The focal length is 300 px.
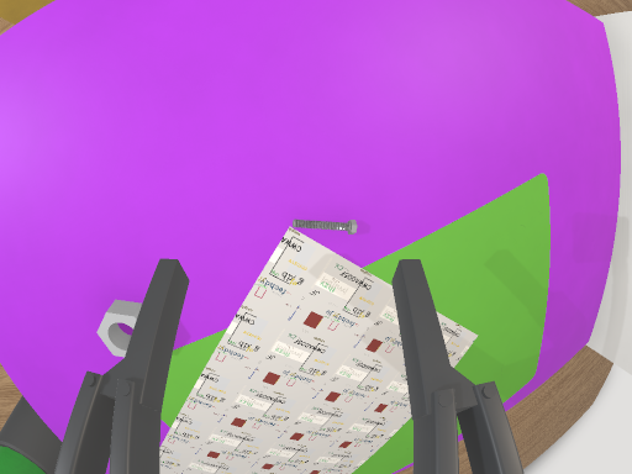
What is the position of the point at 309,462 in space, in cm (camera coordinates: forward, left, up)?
(24.0, 0.7, -22.6)

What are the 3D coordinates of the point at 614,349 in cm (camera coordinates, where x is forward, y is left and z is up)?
(30.9, -52.6, -19.9)

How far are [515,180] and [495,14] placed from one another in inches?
5.64

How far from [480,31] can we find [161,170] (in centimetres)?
24.4

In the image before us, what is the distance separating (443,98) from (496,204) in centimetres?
9.6

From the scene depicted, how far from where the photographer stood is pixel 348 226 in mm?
175

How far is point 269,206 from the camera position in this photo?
0.166 metres

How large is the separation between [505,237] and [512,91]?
0.123 meters

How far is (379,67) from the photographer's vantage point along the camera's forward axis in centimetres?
15.8

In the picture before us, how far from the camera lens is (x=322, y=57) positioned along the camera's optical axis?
0.149 metres

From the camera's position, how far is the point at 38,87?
0.107 m

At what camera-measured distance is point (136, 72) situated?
0.126 m

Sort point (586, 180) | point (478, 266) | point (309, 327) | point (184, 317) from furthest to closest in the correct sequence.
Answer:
point (586, 180)
point (478, 266)
point (309, 327)
point (184, 317)

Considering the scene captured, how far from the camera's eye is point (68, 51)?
0.108 m

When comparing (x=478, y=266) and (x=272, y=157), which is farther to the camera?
(x=478, y=266)

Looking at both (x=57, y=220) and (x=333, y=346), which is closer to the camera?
(x=57, y=220)

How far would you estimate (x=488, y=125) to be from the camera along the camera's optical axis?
7.38 inches
